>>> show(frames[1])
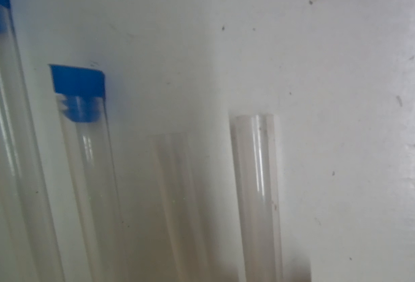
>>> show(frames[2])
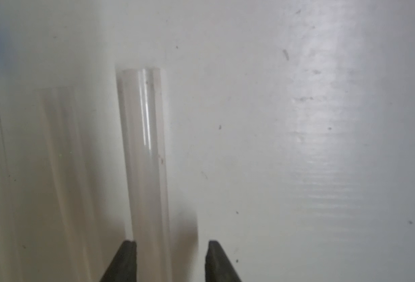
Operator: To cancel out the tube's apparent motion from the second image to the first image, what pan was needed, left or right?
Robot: right
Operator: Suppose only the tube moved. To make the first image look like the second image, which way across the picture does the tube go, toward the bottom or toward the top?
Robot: toward the top
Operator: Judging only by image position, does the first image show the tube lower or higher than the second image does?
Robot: lower
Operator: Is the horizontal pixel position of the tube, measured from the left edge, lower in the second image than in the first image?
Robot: yes
